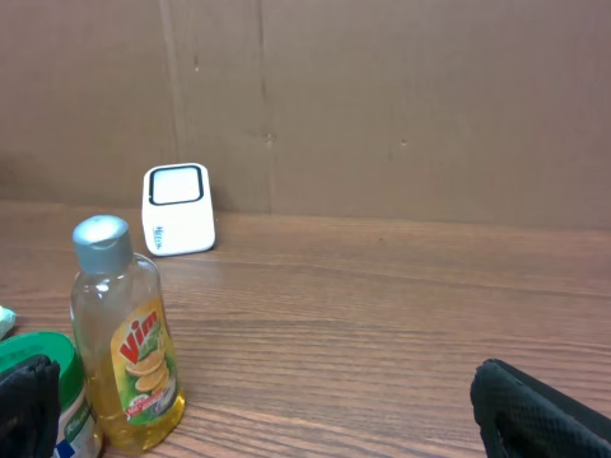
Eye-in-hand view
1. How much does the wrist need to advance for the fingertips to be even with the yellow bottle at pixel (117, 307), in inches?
About 5.1 inches along the axis.
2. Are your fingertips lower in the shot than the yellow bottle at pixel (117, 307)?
Yes.
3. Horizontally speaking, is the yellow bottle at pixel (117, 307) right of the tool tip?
no
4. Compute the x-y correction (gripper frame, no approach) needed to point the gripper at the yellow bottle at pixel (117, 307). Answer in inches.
You'd move 3.7 inches left and 2.9 inches down.
